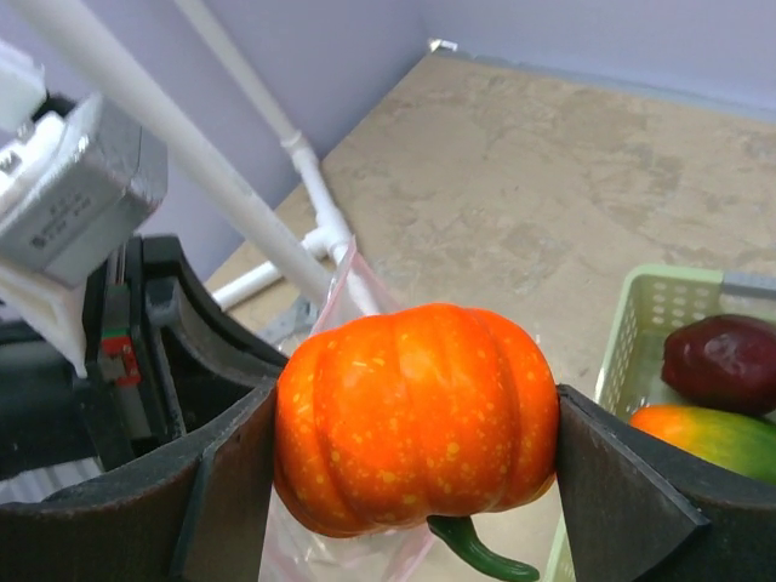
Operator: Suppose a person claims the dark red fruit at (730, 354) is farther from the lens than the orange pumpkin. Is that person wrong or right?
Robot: right
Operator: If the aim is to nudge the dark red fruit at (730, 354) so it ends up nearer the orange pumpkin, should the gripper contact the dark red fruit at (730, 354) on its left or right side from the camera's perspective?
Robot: right
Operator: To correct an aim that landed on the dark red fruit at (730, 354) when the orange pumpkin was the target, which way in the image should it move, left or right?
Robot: left
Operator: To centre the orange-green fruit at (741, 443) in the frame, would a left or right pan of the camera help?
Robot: right
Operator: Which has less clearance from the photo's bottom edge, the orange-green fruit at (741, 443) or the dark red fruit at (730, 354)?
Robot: the orange-green fruit
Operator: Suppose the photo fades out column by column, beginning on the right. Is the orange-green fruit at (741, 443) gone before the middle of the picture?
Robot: yes
